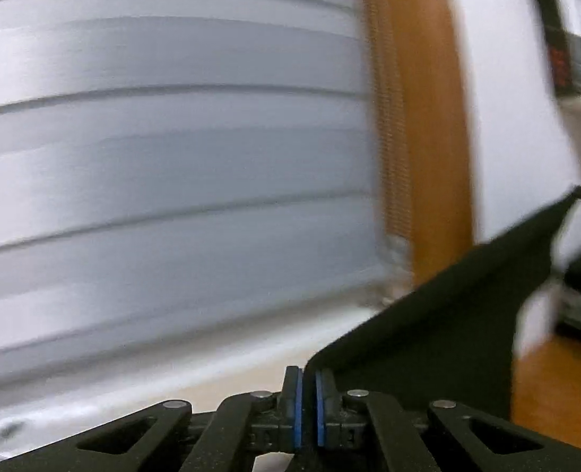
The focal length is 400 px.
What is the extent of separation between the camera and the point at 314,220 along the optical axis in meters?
0.450

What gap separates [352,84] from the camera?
18.33 inches

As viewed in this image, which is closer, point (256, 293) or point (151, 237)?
point (151, 237)

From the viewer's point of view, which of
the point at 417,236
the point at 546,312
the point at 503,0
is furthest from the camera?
the point at 546,312

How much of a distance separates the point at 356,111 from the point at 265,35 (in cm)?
14.7

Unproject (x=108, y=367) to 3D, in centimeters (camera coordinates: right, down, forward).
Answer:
(-18.4, 12.6, 35.2)

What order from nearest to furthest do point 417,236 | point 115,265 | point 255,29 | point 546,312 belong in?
point 115,265
point 255,29
point 417,236
point 546,312

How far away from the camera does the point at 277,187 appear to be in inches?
16.70

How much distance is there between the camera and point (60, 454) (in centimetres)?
6.1

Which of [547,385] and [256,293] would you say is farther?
[547,385]

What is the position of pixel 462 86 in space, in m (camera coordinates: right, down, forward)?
(0.214, -0.195, 0.448)

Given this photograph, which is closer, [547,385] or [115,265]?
[115,265]

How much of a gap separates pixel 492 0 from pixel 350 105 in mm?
375

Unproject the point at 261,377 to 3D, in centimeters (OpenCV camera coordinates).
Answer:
(-3.2, 14.7, 39.7)

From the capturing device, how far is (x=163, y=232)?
0.362 meters

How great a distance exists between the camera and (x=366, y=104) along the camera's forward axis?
478 millimetres

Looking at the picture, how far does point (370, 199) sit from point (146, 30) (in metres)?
0.327

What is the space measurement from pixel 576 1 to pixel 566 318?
2.171 feet

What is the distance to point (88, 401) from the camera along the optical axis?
0.333 meters

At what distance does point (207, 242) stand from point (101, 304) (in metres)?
0.119

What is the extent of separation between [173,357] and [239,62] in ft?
1.032

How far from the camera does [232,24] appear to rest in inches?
14.96

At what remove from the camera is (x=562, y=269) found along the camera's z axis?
687mm
